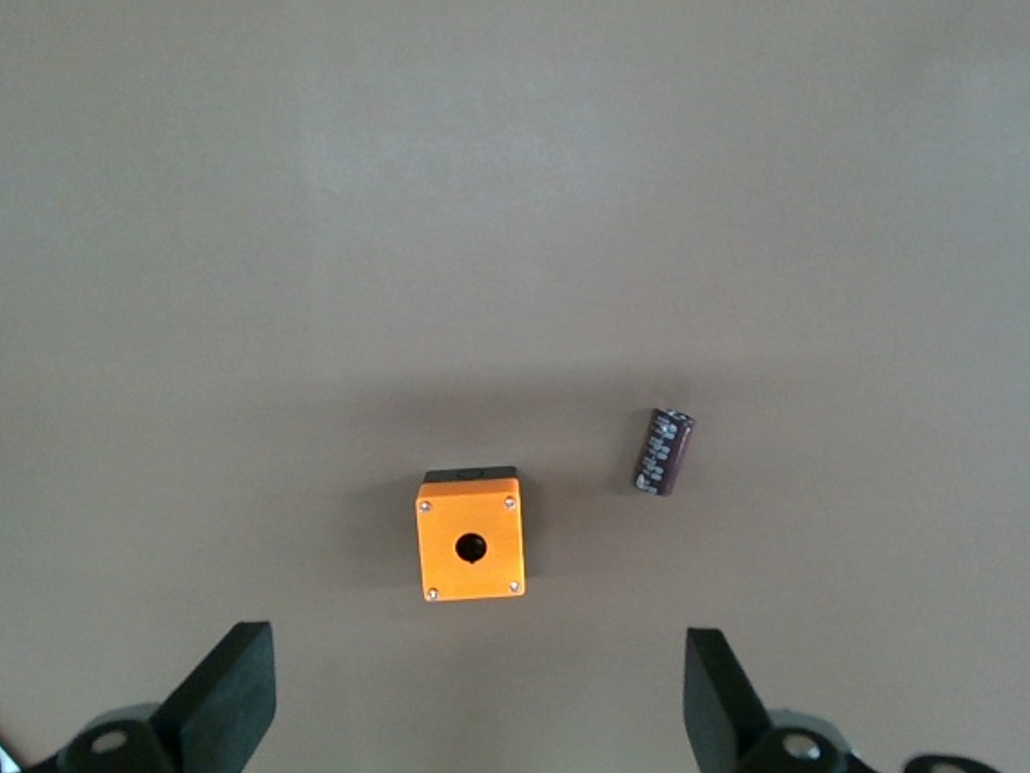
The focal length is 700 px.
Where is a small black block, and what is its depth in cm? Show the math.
Pixel: (662, 450)
Edge pixels: (648, 493), (675, 410)
Size in the image = √((675 - 648)² + (493 - 410)²) = 87 px
Actual size ≈ 6.5 cm
Distance = focal length · actual size / size in the image = 700 · 6.5 / 87 = 52.3 cm
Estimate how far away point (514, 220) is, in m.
0.505
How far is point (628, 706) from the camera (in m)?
0.589
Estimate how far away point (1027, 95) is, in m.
0.502
